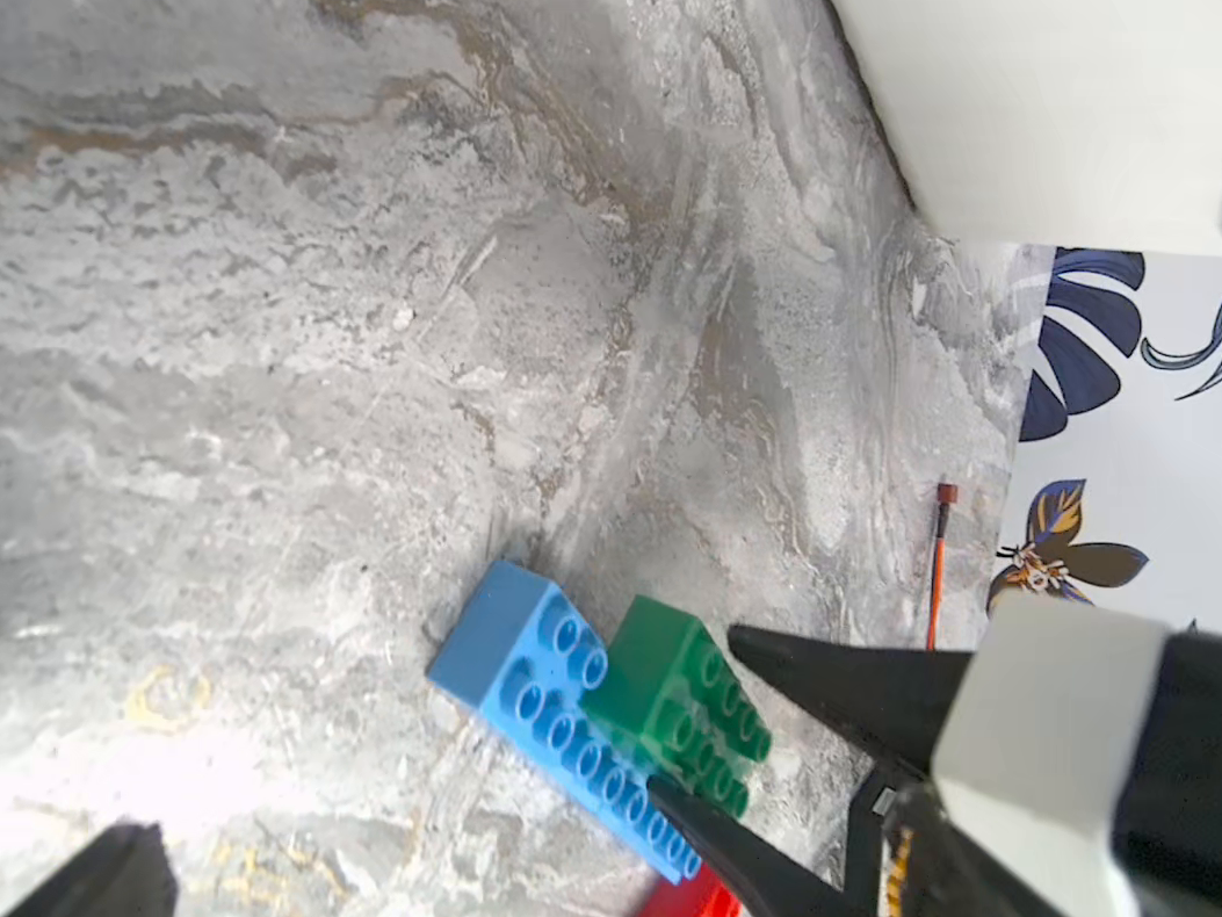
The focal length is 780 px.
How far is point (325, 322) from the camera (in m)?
0.15
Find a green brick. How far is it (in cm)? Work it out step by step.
Position in the image: (672, 707)
Opposite edges: (656, 765), (719, 651)
Span in pixels = √((719 - 656)² + (765 - 651)²) = 130 px
Real span ≈ 3.2 cm
Depth = focal length · real span / span in pixels = 780 · 3.2 / 130 = 19.2 cm
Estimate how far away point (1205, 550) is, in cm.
58.3
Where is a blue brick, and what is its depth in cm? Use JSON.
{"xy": [518, 663], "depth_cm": 17.7}
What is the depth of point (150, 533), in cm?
12.9
